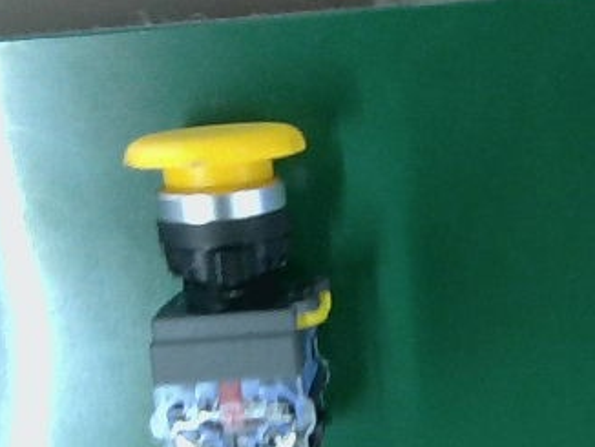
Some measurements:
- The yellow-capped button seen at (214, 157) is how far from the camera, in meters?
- Somewhere near 0.186 m.
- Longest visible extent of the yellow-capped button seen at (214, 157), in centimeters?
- around 3.8 cm
